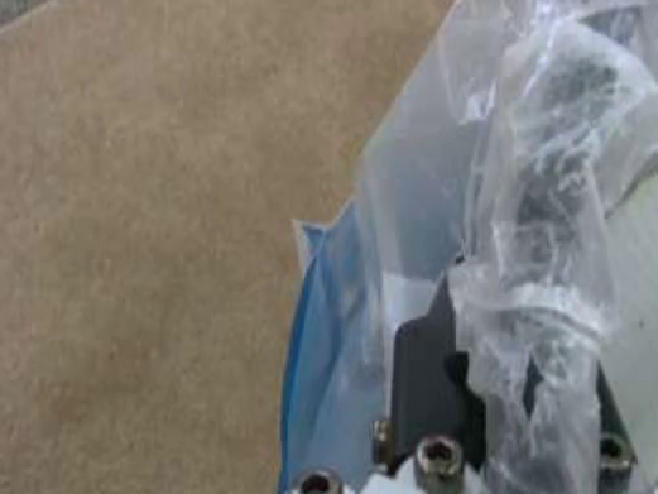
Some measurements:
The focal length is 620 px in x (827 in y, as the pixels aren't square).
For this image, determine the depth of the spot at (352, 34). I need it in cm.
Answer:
70.7 centimetres.
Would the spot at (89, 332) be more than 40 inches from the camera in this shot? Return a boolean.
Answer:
False
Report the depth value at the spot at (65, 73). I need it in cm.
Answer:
61.1 centimetres.
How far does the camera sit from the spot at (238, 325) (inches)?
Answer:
20.1 inches.
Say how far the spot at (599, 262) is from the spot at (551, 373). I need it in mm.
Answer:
17 millimetres.
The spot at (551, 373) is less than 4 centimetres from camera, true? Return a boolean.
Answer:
False
